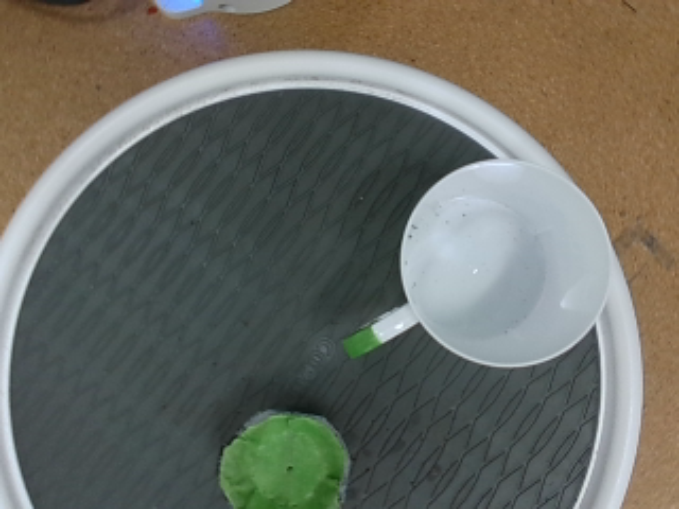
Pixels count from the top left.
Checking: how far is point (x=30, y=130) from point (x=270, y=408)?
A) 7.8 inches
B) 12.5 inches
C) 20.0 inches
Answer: B) 12.5 inches
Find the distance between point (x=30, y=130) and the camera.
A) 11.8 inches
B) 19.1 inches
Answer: B) 19.1 inches
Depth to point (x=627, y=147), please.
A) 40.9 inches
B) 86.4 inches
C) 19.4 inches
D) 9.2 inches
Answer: C) 19.4 inches
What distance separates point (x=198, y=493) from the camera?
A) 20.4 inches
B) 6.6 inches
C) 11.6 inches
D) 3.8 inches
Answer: C) 11.6 inches
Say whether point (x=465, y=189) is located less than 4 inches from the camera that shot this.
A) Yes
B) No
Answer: B) No
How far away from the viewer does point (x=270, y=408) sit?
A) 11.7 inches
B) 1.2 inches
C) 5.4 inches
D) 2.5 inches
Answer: A) 11.7 inches
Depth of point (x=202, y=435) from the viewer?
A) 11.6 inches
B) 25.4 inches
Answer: A) 11.6 inches
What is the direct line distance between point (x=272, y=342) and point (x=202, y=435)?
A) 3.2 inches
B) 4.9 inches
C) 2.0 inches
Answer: C) 2.0 inches
